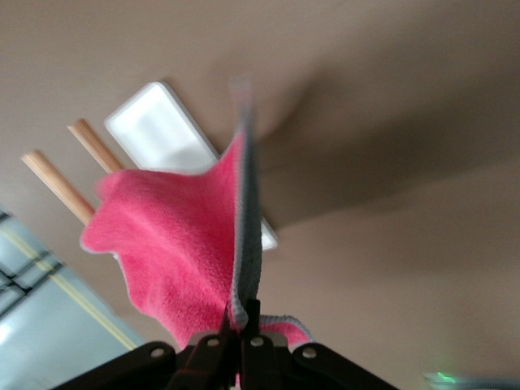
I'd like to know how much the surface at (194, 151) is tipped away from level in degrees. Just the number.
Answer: 1
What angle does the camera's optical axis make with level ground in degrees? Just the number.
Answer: 51
